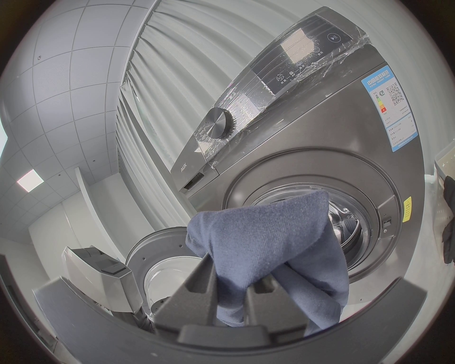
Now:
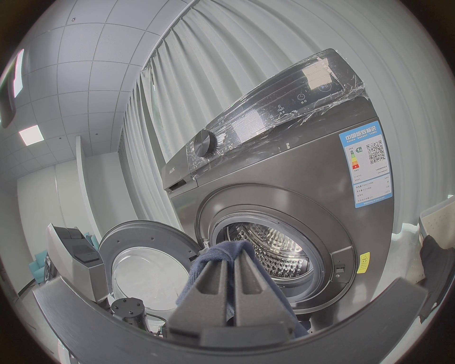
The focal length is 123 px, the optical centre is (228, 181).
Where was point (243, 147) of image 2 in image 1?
[267, 113]
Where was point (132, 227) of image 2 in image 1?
[155, 239]
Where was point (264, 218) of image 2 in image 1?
[302, 188]
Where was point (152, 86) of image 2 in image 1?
[135, 98]
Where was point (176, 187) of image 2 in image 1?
[192, 185]
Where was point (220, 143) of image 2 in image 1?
[236, 117]
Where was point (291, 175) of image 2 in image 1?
[326, 130]
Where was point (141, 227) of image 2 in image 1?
[165, 237]
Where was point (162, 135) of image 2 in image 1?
[158, 142]
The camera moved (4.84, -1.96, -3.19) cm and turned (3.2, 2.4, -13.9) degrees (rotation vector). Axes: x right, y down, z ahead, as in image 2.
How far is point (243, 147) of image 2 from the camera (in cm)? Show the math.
Match in image 1: (267, 113)
Lens distortion: too large to triangulate
Estimated depth ≈ 21.3 cm
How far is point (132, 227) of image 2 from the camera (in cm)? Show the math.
Match in image 1: (155, 239)
Lens distortion: too large to triangulate
Estimated depth ≈ 32.2 cm
